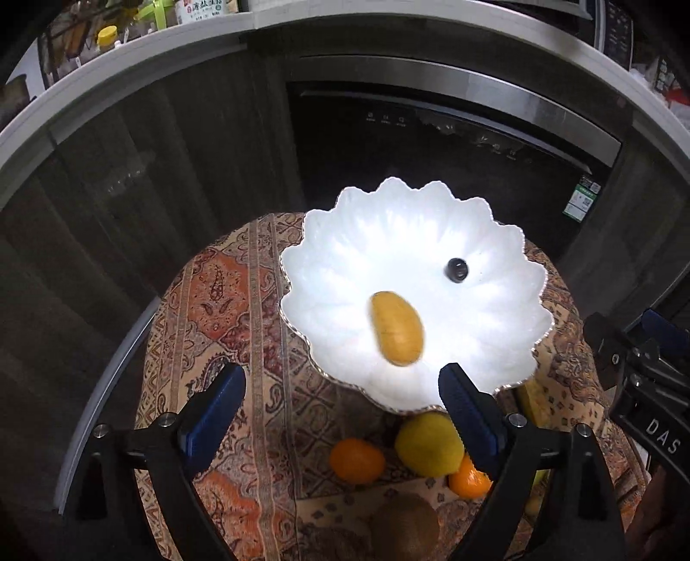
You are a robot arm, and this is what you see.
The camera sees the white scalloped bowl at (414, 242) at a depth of 33.3cm.
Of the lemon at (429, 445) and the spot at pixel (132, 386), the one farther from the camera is the spot at pixel (132, 386).
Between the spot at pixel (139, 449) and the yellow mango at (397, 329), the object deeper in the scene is the yellow mango at (397, 329).
